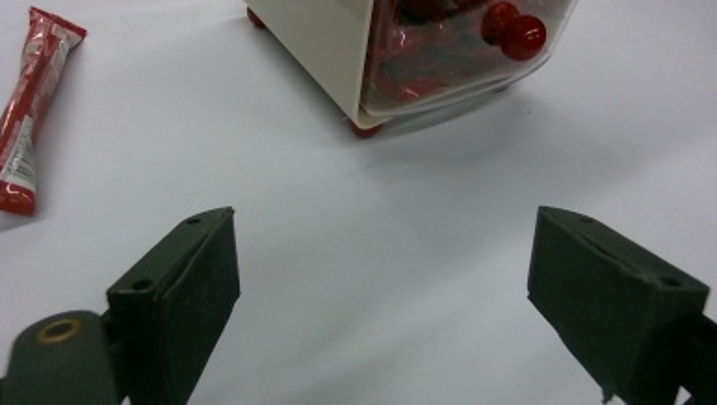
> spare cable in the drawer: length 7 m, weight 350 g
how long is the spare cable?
7 m
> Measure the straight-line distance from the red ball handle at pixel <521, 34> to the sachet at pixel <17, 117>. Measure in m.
0.200 m
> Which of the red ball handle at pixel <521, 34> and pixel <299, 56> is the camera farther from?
pixel <299, 56>
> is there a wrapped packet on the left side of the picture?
yes, there's a slim packet lying at the left edge.
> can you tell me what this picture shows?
two dark gripper jaws are spread apart over a white surface, with a red and white packet on the left and a pale container with a clear front and red knobs at the top.
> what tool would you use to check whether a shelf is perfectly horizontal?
a spirit level
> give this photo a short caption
open gripper over a white surface
